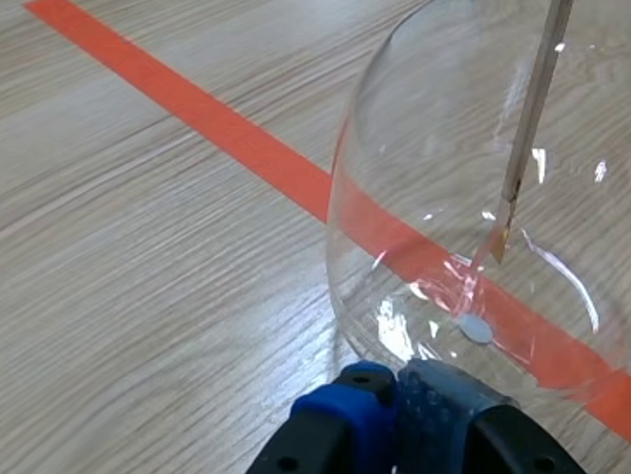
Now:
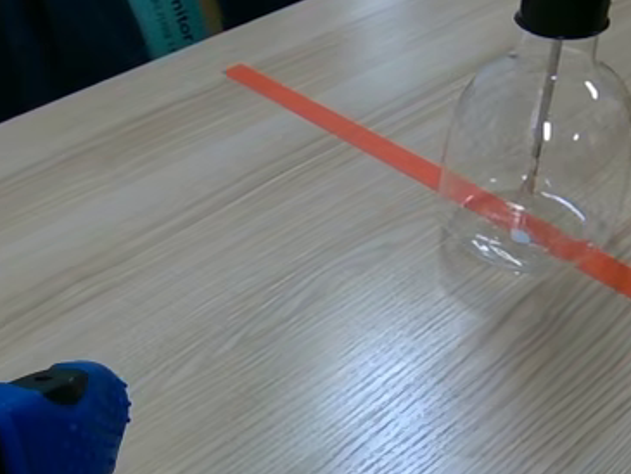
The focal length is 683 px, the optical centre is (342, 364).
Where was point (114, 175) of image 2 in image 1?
out of view
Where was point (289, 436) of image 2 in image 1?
out of view
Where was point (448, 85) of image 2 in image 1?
[369, 39]
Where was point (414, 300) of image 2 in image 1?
hidden
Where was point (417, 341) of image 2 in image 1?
out of view
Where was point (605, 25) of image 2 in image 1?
out of view
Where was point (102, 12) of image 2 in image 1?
out of view
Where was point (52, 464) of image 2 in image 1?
on the gripper
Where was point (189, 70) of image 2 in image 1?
out of view
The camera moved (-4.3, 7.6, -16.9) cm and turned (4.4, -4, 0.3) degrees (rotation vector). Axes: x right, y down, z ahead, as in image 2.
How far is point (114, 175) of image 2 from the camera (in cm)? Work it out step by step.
In image 1: out of view, so can't triangulate
Depth by eye: about 44.9 cm
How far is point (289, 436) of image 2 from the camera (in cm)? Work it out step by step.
In image 1: out of view, so can't triangulate
Depth by eye: about 29.9 cm
